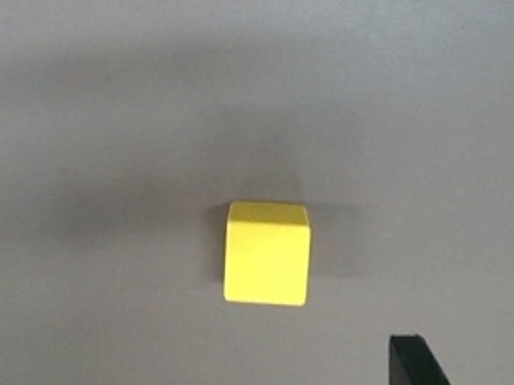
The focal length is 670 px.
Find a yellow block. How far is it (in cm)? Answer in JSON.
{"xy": [265, 232], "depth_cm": 39.4}
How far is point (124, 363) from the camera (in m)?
0.459
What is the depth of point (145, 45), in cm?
43.2
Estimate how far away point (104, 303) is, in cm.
45.5
